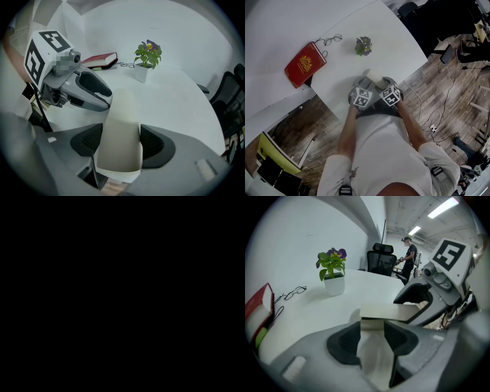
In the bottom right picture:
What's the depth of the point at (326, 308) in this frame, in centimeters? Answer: 14.5 centimeters
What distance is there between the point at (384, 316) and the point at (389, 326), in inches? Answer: 1.5 inches
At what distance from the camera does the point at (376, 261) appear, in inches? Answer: 33.9 inches
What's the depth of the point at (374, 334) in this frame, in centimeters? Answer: 11.0 centimeters
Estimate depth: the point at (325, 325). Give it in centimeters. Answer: 10.7 centimeters
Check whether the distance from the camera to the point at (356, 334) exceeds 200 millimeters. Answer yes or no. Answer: no
